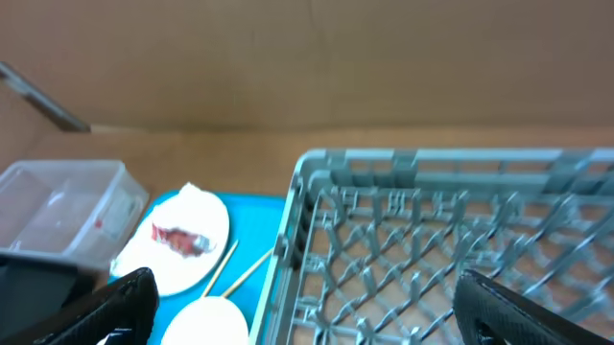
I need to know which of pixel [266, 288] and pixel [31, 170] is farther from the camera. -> pixel [31, 170]
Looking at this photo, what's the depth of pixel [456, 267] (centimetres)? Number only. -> 40.2
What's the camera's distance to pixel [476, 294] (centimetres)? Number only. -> 8.4
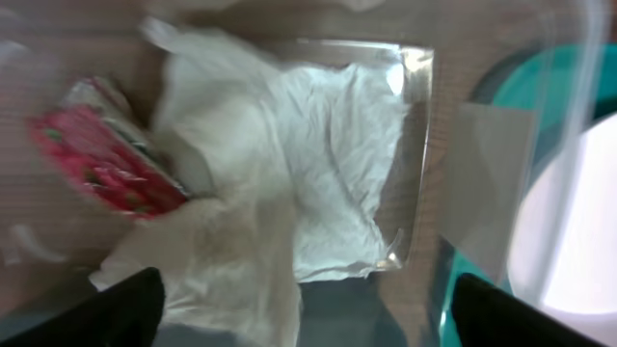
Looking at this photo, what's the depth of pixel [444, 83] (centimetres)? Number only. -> 20.1
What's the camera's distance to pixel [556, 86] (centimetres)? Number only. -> 19.5
